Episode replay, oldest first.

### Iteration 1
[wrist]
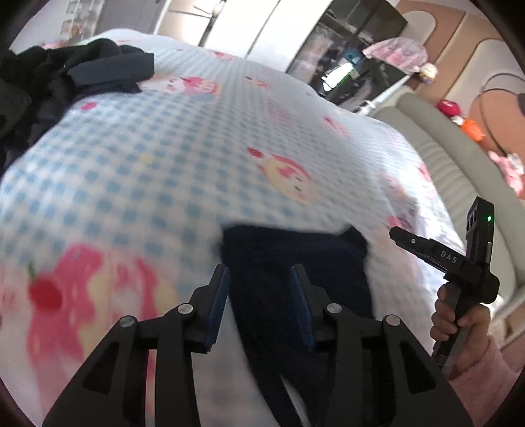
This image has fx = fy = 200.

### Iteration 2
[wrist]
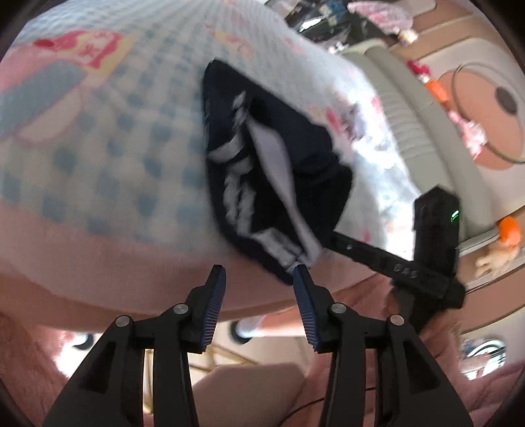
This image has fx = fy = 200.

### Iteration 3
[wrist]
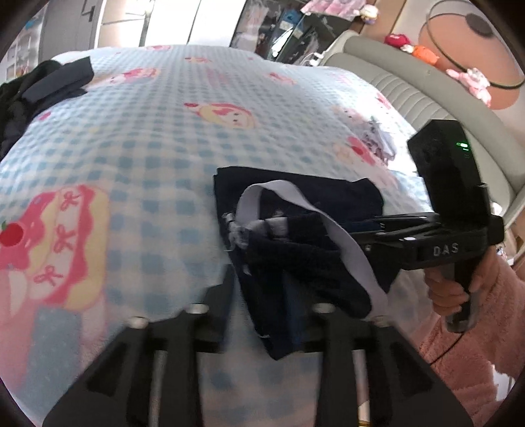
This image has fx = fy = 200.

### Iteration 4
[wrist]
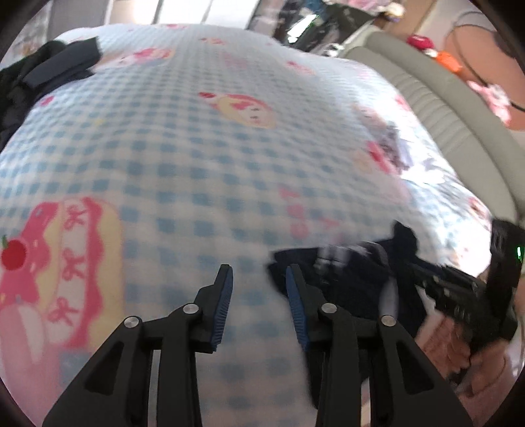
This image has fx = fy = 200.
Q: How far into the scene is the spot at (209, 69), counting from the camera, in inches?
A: 14.5
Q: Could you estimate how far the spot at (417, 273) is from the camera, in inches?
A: 5.8
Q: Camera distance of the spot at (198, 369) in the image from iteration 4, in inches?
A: 3.7
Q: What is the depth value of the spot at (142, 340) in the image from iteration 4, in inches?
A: 2.2
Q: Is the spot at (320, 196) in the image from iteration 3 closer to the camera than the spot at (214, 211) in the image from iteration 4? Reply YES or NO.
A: NO
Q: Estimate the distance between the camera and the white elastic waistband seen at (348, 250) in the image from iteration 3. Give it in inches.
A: 4.5
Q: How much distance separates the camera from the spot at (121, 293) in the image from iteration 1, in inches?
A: 4.4
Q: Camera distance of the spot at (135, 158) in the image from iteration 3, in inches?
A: 7.0
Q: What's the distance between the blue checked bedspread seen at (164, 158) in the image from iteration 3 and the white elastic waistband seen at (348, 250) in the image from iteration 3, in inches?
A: 7.5
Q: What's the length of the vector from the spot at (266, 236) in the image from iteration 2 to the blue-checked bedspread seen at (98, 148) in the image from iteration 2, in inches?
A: 5.2
